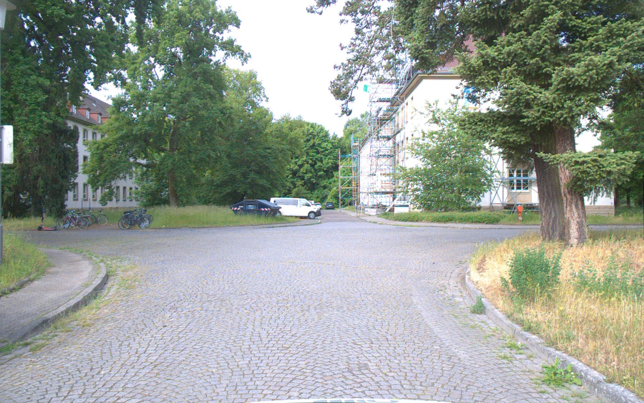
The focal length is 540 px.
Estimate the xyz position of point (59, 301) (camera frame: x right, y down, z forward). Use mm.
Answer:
(-4222, 1558, 8554)

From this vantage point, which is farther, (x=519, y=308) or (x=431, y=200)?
(x=431, y=200)

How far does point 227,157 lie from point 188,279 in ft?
194

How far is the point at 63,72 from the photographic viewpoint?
29154 millimetres

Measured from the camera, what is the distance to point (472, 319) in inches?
289

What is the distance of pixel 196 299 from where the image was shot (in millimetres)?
8969

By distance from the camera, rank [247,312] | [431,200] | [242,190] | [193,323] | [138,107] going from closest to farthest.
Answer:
1. [193,323]
2. [247,312]
3. [431,200]
4. [138,107]
5. [242,190]

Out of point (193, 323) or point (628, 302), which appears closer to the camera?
point (628, 302)

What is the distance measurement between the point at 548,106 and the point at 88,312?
9.72m

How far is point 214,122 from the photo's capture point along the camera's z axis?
53969 mm

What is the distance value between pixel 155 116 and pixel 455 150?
89.7 ft

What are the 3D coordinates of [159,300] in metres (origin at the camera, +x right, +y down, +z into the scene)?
(-2.76, 1.60, 8.92)

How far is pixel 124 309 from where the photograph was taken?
8.34 m

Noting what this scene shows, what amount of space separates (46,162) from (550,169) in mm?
34721

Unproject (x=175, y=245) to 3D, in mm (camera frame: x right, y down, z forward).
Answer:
(-5531, 1660, 19728)

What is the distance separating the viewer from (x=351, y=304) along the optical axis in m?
8.20

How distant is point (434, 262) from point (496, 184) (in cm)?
3566

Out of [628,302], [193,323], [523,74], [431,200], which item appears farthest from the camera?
[431,200]

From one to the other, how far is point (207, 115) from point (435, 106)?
22.3 m

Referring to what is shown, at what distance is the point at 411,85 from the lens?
168 feet

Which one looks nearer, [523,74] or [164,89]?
[523,74]

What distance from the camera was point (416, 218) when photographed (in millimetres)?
39888

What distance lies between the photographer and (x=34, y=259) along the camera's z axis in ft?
41.1
